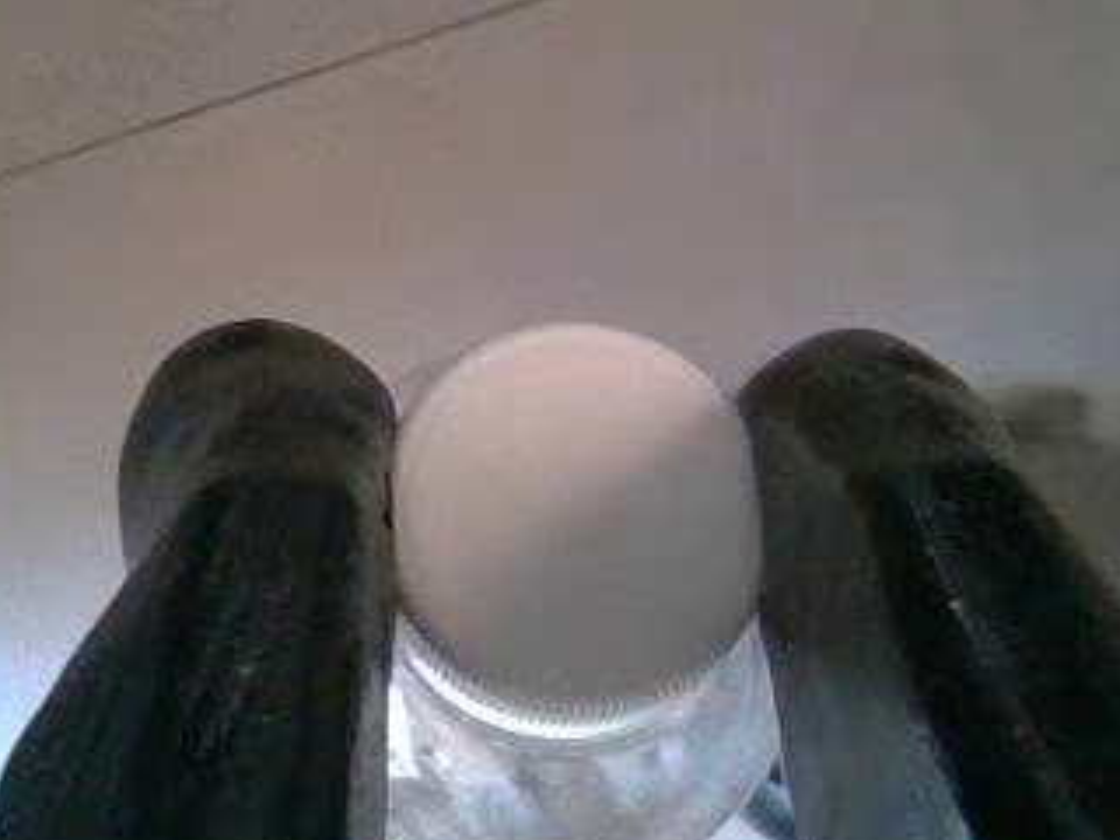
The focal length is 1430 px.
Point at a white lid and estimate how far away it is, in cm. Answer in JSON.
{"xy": [575, 582], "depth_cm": 8.9}
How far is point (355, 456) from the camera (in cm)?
8.5
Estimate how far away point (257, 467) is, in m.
0.080
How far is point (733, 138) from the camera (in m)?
0.648
